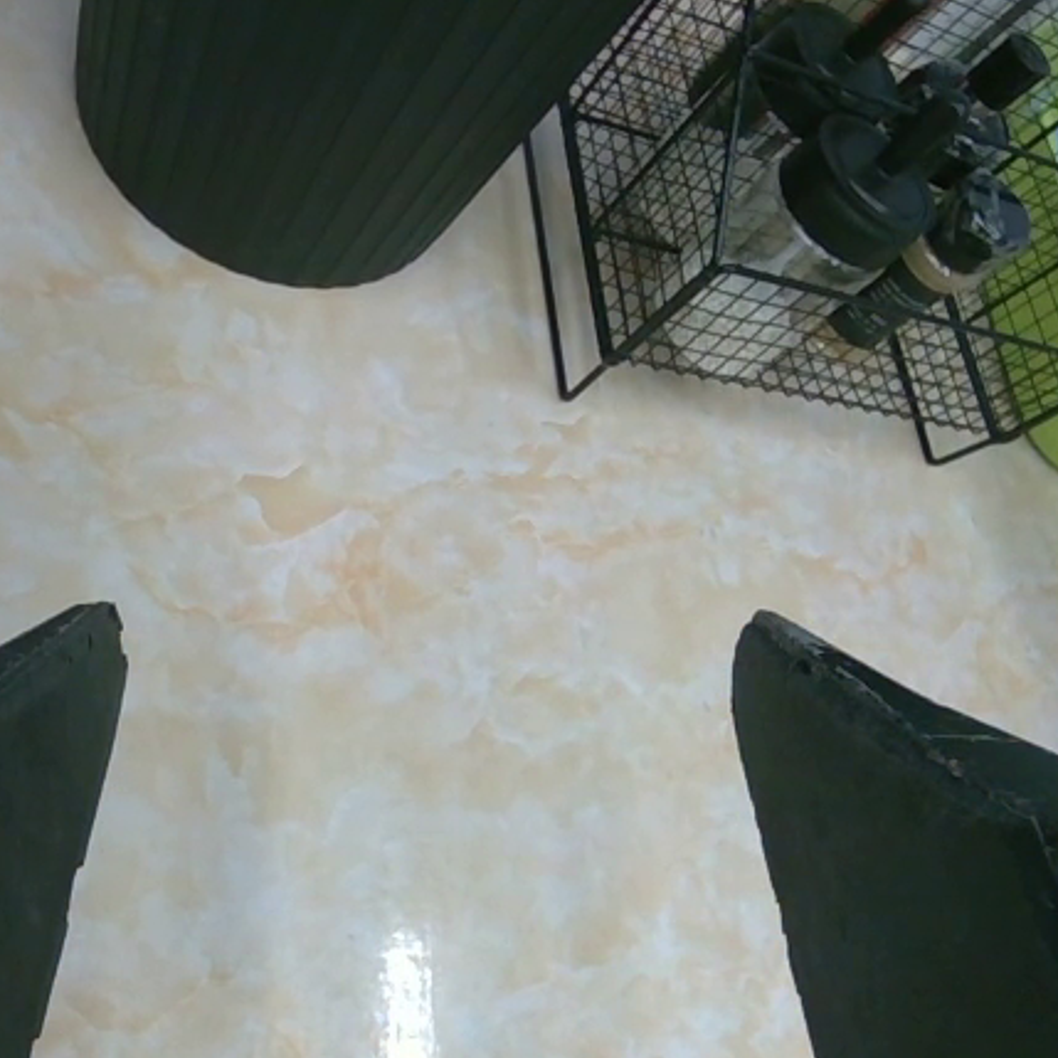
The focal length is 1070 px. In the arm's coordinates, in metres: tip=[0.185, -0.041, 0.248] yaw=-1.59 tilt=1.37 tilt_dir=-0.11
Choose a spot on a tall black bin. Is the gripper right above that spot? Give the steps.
Tall black bin: pixel (331, 50)
Where the gripper would land: (122, 875)
Gap right in the image ≈ 0.013 m
Gap up in the image ≈ 0.235 m
Image right, in the arm's axes = (cos(yaw), sin(yaw)) = (cos(-1.59), sin(-1.59)) = (-0.019, -1.000)
Image up, in the arm's axes = (-sin(yaw), cos(yaw)) = (1.000, -0.019)
Move = gap right × image right + gap up × image up = 0.013 × (-0.019, -1.000) + 0.235 × (1.000, -0.019) = (0.235, -0.017) m
New position = tip + move = (0.185, -0.041) + (0.235, -0.017) = (0.420, -0.058) m
Distance to move = √(0.235² + (-0.017)²) = 0.236 m
Lined up (within 0.02 m)? 0.236 ≥ 0.02, so no
